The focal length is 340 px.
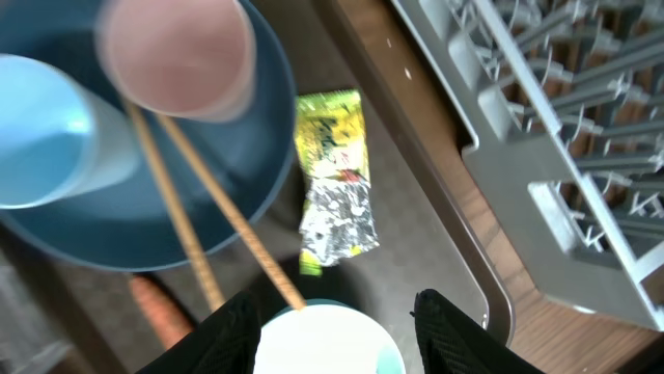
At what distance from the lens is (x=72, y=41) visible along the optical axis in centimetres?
24.0

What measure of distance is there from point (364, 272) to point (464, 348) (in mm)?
218

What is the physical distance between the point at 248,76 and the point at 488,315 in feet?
0.886

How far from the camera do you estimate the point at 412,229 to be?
28.1cm

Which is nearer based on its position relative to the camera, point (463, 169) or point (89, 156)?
point (89, 156)

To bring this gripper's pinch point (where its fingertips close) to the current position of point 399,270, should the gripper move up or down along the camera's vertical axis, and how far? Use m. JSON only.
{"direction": "down", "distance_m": 0.035}

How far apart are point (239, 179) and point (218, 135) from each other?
0.037 metres

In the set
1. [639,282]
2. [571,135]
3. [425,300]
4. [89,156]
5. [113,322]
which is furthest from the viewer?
[571,135]

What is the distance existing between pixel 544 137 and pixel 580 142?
134mm

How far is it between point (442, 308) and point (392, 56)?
243mm

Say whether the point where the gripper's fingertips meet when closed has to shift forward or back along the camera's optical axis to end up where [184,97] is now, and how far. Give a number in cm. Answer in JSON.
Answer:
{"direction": "forward", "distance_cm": 8.1}

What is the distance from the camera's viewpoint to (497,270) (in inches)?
11.59

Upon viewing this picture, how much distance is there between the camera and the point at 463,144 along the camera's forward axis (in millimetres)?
289

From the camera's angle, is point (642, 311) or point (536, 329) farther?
point (536, 329)

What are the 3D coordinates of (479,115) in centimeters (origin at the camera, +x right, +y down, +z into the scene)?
(10.1, -5.0, 23.5)

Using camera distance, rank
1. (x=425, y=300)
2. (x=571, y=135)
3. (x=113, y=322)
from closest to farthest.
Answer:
(x=425, y=300) < (x=113, y=322) < (x=571, y=135)

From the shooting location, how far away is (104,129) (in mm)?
185

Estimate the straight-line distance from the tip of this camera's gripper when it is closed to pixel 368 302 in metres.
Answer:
0.195

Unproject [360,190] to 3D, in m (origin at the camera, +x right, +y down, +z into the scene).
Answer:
(0.020, 0.002, 0.263)

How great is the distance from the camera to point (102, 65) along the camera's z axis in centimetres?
24.9

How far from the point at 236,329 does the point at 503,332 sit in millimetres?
278

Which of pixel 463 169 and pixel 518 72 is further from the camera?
pixel 463 169

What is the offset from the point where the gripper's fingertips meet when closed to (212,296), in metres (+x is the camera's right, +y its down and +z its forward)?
(-0.073, 0.032, 0.106)

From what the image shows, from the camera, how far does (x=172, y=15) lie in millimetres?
176

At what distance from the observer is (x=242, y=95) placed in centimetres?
19.8

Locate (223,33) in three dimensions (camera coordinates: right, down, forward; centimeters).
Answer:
(-5.9, -8.1, 17.7)

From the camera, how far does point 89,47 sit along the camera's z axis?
0.801ft
